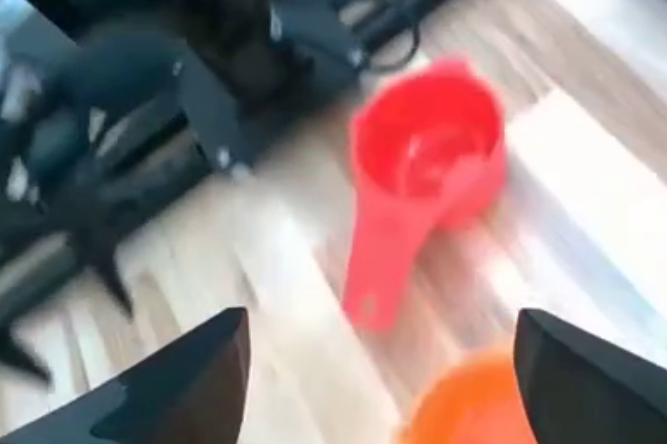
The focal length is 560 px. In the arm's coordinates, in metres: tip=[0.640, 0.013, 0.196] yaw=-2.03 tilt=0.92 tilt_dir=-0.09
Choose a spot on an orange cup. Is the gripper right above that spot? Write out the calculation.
Orange cup: at (481, 441)
Going straight down, the gripper lands at: (520, 442)
Gap right in the image ≈ -0.017 m
Gap up in the image ≈ 0.001 m
Image right, in the arm's axes = (cos(yaw), sin(yaw)) = (cos(-2.03), sin(-2.03)) = (-0.443, -0.896)
Image up, in the arm's axes = (-sin(yaw), cos(yaw)) = (0.896, -0.443)
Move = gap right * image right + gap up * image up = -0.017 * (-0.443, -0.896) + 0.001 * (0.896, -0.443) = (0.008, 0.015) m
New position = tip + move = (0.640, 0.013) + (0.008, 0.015) = (0.648, 0.028) m
Distance to move = sqrt(0.008^2 + 0.015^2) = 0.017 m
Lined up (within 0.02 m)? 0.017 < 0.02, so yes
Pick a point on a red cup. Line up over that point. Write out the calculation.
Red cup: at (425, 142)
Going straight down, the gripper lands at: (520, 442)
Gap right in the image ≈ -0.027 m
Gap up in the image ≈ 0.171 m
Image right, in the arm's axes = (cos(yaw), sin(yaw)) = (cos(-2.03), sin(-2.03)) = (-0.443, -0.896)
Image up, in the arm's axes = (-sin(yaw), cos(yaw)) = (0.896, -0.443)
Move = gap right * image right + gap up * image up = -0.027 * (-0.443, -0.896) + 0.171 * (0.896, -0.443) = (0.165, -0.052) m
New position = tip + move = (0.640, 0.013) + (0.165, -0.052) = (0.805, -0.039) m
Distance to move = sqrt(0.165^2 + (-0.052)^2) = 0.173 m
Lined up already (within 0.02 m)? 0.173 >= 0.02, so no
